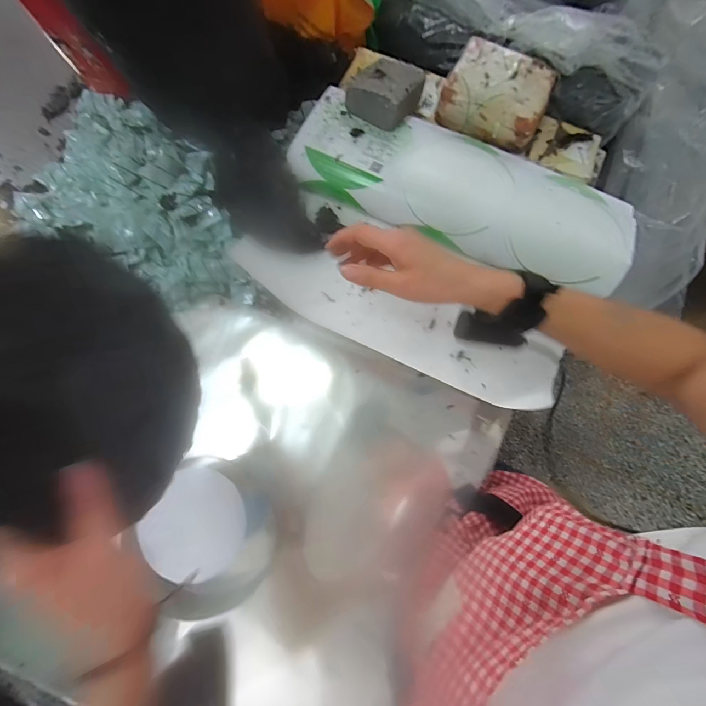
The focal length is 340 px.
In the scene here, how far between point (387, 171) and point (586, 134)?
1.083ft

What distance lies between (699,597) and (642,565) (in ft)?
0.085

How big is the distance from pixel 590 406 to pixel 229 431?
1.170 metres

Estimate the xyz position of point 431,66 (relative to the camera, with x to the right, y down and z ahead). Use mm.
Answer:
(134, -492, 577)

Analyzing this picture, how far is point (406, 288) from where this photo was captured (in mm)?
300

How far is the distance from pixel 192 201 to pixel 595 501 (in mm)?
1337

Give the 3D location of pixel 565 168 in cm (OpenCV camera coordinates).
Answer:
(32.3, -28.2, 51.2)

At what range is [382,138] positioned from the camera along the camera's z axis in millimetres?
492

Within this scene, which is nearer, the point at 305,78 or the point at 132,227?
the point at 132,227

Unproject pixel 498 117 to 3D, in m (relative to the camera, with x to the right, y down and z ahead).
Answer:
(0.208, -0.338, 0.482)

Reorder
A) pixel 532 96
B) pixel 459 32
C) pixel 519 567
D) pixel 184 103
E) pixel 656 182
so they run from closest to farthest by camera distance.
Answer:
pixel 519 567 → pixel 184 103 → pixel 532 96 → pixel 459 32 → pixel 656 182

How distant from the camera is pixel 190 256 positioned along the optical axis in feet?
1.553

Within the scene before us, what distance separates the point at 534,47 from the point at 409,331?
0.463 meters

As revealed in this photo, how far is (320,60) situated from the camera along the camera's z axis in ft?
1.834

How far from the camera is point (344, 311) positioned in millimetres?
482

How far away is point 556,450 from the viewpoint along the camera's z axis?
1.101 m

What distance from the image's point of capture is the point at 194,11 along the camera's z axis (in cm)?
37.0

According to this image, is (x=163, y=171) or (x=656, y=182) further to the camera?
(x=656, y=182)

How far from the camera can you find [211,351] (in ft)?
1.512

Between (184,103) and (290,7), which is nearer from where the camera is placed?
(184,103)

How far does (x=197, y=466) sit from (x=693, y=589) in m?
0.424

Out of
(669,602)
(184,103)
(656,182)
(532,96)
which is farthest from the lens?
(656,182)

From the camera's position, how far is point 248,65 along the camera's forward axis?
1.395 feet
